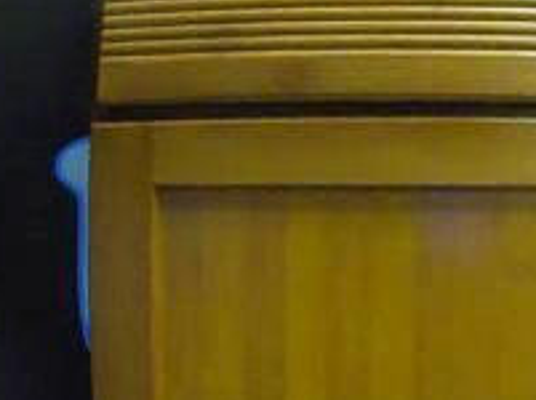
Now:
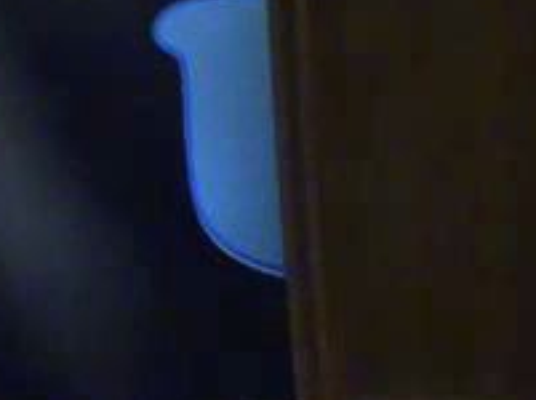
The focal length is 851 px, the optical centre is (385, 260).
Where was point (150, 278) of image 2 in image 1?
[36, 391]
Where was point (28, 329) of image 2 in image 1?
out of view
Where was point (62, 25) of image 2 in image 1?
out of view
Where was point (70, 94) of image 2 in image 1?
out of view
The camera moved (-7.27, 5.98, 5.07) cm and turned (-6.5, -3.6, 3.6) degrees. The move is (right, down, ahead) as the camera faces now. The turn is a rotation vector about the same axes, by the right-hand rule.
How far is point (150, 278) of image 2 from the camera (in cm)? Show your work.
In image 1: (36, 391)
Lens distortion: too large to triangulate
Depth by eye ≈ 80.8 cm
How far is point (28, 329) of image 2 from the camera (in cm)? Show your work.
In image 1: out of view, so can't triangulate
Depth by eye ≈ 81.7 cm
